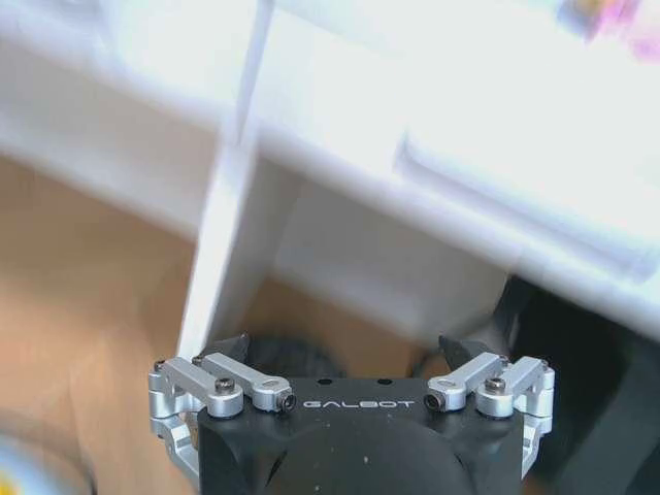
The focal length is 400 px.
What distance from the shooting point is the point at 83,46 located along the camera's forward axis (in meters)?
0.344

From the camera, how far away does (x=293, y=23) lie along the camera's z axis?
0.977 ft

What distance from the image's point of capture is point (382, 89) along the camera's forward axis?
309mm

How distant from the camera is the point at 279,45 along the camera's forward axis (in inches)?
12.19

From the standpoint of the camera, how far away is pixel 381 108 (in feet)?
1.043

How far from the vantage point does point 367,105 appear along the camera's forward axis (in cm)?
31.9

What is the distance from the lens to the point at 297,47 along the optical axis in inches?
12.09

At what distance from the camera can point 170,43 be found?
0.330 metres
